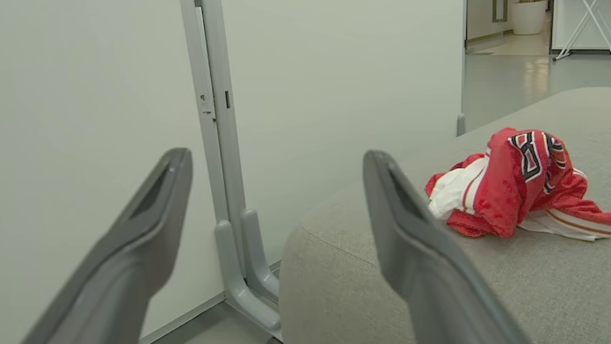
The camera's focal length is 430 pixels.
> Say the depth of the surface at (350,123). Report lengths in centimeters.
~111.3 cm
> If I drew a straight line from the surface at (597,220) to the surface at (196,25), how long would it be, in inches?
~26.1 in
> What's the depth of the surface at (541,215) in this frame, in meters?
~0.508 m
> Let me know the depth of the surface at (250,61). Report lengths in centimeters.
~85.4 cm
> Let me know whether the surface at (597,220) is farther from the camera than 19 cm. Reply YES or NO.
YES
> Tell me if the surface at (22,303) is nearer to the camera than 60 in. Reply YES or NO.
YES
